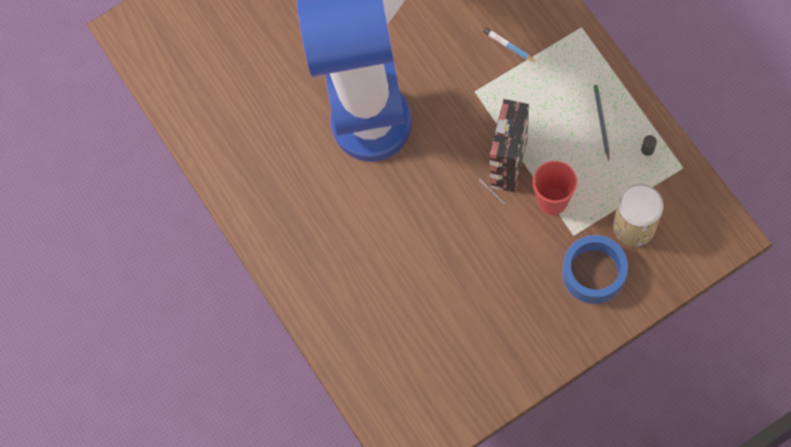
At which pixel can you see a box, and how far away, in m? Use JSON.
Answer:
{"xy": [508, 145], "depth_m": 2.207}

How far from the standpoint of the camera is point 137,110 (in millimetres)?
3148

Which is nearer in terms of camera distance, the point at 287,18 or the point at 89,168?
the point at 287,18

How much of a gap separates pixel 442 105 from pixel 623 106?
29.2cm

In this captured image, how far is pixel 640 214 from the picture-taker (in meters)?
2.208

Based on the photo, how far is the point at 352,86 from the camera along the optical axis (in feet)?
6.675

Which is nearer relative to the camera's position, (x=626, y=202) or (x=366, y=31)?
(x=366, y=31)

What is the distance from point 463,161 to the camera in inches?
93.69

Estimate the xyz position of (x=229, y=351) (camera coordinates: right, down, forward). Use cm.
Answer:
(-33.4, 25.9, 298.5)

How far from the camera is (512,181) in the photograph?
2.303m

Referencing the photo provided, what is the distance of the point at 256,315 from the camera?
3002mm

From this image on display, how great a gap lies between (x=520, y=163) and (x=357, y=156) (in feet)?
0.860

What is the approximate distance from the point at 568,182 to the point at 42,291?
1.264m

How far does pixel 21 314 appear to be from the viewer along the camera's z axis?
9.966ft

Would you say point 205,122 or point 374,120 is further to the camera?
point 205,122

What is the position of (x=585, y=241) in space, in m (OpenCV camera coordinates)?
(0.292, 0.028, 2.278)

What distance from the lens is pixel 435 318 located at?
2.310m

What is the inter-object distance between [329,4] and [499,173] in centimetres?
53.6
